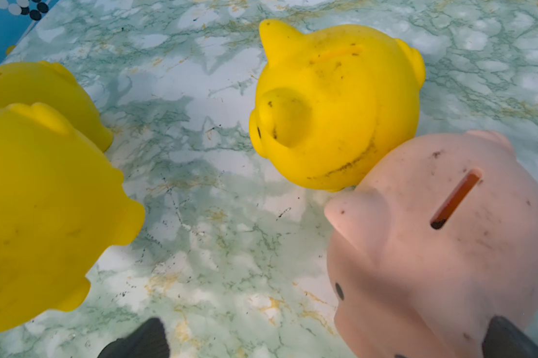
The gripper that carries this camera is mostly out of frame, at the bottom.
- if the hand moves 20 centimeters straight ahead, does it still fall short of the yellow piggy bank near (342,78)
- No
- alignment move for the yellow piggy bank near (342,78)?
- Right by 1.3 centimeters, then up by 3.9 centimeters
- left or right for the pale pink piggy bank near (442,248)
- Right
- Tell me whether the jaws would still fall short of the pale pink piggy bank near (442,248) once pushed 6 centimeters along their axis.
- No
